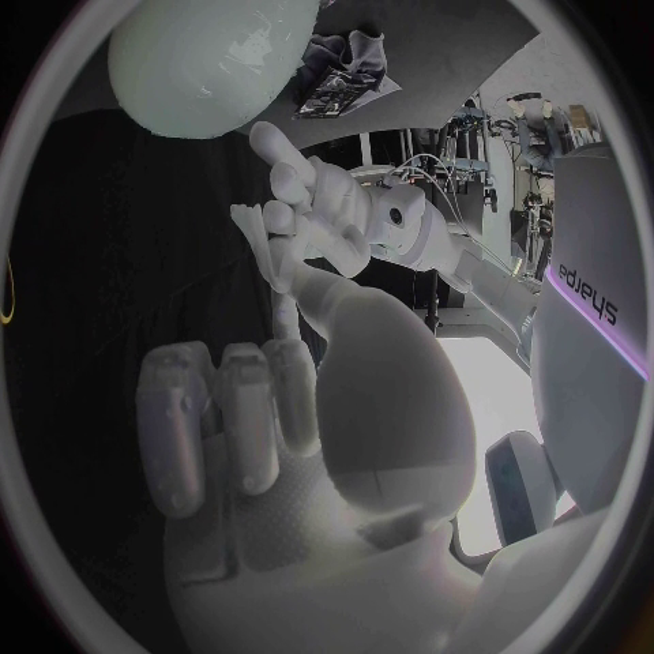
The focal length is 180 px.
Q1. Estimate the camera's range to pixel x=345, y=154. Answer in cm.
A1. 188.1 centimetres.

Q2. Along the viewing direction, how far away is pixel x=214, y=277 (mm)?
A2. 632 millimetres.

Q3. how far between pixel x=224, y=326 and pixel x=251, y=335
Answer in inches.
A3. 7.4 inches.

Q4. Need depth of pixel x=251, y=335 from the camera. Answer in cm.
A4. 87.7 centimetres.

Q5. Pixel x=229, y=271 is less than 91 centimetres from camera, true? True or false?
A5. True.

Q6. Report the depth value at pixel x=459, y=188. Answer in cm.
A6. 102.7 centimetres.

